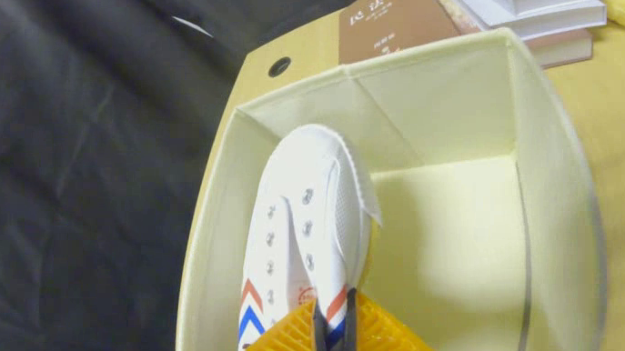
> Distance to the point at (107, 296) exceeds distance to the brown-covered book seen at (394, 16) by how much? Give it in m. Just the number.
0.163
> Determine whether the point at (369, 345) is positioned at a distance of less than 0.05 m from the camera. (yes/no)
no
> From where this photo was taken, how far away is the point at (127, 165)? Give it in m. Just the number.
0.616
